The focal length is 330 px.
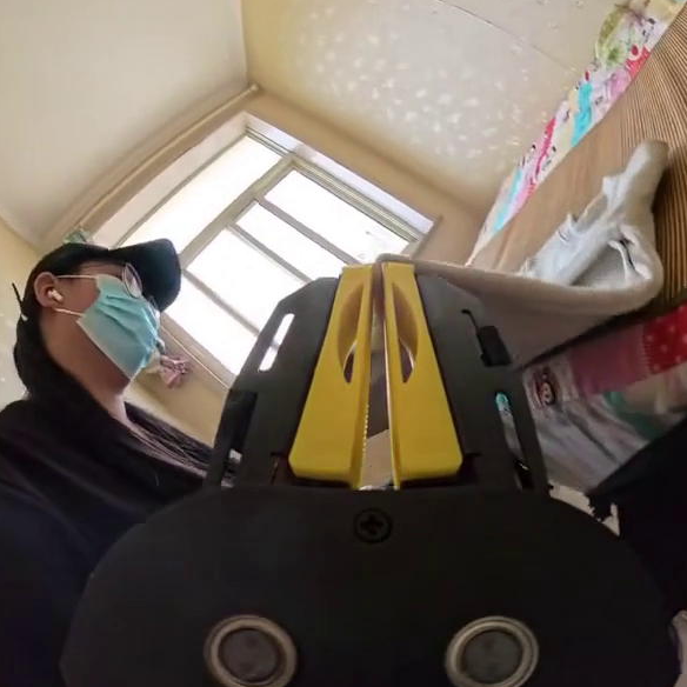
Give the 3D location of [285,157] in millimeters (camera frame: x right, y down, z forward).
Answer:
(-563, -1661, 2637)

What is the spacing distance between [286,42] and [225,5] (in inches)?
25.33

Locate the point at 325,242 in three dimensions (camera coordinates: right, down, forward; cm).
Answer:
(-15.3, -78.7, 251.0)

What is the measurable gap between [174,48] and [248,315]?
222.4 cm

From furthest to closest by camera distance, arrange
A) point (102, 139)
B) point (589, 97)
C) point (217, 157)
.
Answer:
1. point (217, 157)
2. point (102, 139)
3. point (589, 97)

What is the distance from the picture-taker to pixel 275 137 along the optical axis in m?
2.58

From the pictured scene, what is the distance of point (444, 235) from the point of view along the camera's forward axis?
7.860 feet

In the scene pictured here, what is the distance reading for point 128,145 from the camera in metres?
2.14

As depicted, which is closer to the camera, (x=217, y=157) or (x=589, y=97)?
(x=589, y=97)

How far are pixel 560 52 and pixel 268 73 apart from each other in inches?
95.70

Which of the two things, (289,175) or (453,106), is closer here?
(453,106)

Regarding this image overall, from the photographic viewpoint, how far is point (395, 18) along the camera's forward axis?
4.358 ft

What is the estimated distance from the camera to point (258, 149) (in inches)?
106.98

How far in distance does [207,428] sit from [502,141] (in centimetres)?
272.5

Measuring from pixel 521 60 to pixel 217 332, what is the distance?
2650mm

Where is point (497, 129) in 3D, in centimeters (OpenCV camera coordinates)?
(101.4, -136.6, 169.2)

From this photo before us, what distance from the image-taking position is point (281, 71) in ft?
7.10

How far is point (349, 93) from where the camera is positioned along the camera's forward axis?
2061 mm

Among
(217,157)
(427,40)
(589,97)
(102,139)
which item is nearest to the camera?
(589,97)

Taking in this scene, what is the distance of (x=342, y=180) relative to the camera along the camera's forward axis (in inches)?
101.83

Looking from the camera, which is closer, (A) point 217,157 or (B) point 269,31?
(B) point 269,31

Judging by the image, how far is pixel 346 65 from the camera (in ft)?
6.02

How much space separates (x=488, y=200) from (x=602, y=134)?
66.24 inches
